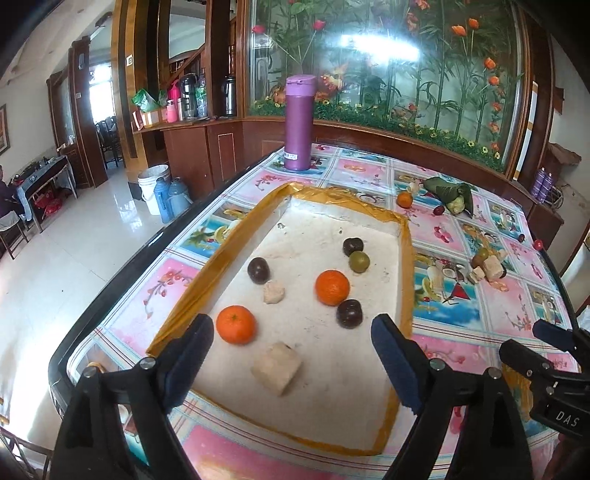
[INFO] true distance pixel <182, 180> to pixel <403, 324>: 175.5 centimeters
[INFO] depth at pixel <289, 144>: 45.9 centimeters
[INFO] measured distance pixel <443, 272> to pixel <361, 372>: 19.4 centimeters
[INFO] pixel <361, 372> camera depth: 17.2 centimeters
[INFO] pixel <135, 360> camera range: 16.2 centimeters
